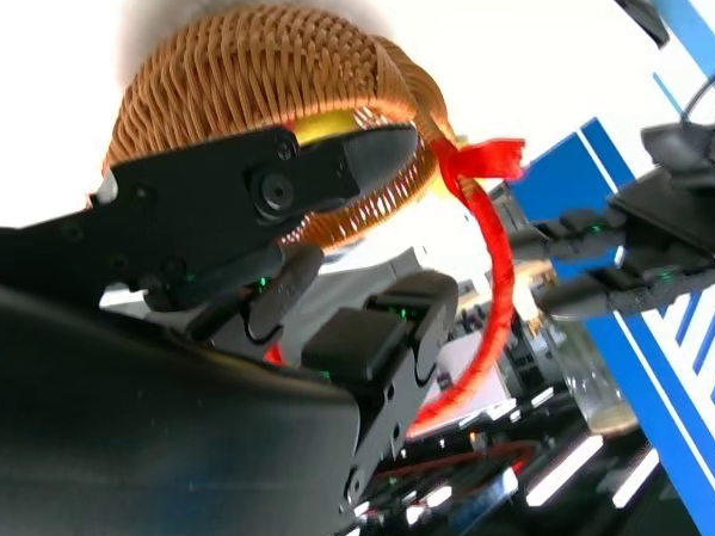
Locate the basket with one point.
(216,86)

